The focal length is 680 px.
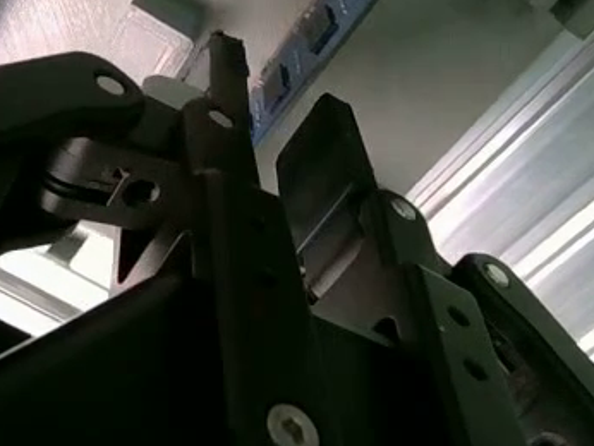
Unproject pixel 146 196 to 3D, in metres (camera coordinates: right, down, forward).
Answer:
(-0.026, -0.005, 0.117)

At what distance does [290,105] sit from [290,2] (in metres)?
0.027

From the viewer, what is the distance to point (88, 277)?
22.0cm

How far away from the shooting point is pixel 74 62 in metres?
0.109

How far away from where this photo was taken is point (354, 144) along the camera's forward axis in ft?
0.460

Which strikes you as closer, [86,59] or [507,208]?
[86,59]

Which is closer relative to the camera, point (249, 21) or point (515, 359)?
point (515, 359)

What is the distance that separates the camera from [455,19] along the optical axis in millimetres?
163

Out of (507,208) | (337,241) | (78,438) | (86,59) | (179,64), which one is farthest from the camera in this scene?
(507,208)

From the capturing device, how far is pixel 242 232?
92mm

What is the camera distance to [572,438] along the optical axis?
0.107 m

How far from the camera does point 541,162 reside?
0.637 ft

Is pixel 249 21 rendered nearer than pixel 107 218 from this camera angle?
No

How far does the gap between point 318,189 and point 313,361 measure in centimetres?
6.6

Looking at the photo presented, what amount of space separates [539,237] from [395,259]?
11.2 centimetres

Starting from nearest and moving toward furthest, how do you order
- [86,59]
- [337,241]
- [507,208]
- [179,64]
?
[86,59] < [337,241] < [179,64] < [507,208]

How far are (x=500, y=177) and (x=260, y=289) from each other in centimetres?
13.0

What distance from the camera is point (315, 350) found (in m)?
0.082

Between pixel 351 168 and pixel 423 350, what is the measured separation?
0.160 feet

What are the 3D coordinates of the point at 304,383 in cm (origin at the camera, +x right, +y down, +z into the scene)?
(0.1, 1.7, 7.6)

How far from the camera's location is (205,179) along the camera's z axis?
0.326ft

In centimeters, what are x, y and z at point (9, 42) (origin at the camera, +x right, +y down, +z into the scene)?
(-7.3, -4.6, 16.3)
